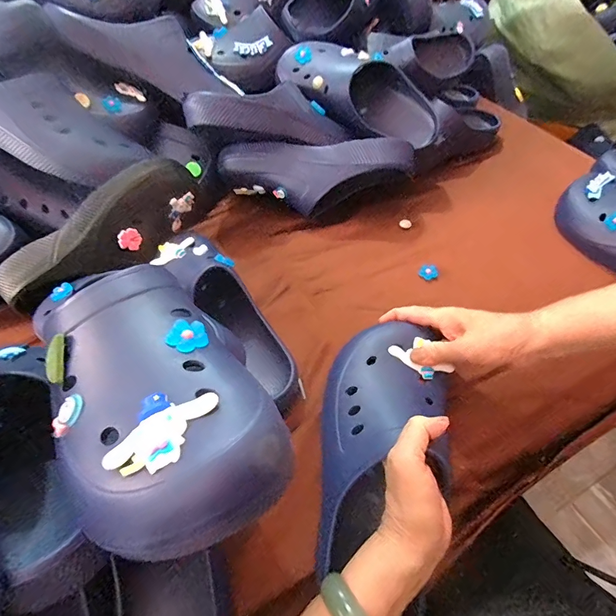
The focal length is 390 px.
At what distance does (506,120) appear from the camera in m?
0.768

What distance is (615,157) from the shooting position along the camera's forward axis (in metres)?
0.622

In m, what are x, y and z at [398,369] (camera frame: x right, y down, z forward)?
(0.088, 0.060, 0.377)

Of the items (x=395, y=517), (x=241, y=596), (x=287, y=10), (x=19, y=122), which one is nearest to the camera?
(x=395, y=517)

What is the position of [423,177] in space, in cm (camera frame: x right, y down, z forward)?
(19.8, -22.3, 66.0)

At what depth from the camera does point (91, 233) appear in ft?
1.525

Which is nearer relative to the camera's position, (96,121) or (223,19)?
(96,121)

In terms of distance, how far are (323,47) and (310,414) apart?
1.855 ft

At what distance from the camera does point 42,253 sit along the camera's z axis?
17.82 inches

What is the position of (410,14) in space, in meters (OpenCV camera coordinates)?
(0.202, -0.575, 0.758)

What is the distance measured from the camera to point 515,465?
0.408 metres

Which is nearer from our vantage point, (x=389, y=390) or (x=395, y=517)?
(x=395, y=517)

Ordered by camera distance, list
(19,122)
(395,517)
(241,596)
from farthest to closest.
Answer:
(19,122) > (241,596) > (395,517)

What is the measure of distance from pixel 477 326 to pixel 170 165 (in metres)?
0.429

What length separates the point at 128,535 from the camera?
0.181 metres

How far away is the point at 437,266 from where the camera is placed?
1.785ft

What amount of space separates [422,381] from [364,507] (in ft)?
0.425

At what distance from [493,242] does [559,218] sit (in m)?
0.098

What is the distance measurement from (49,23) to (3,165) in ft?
0.629

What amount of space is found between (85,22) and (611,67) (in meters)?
1.114

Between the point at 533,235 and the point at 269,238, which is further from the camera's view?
the point at 533,235

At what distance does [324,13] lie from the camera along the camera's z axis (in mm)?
678

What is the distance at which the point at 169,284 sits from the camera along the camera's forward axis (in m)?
0.280
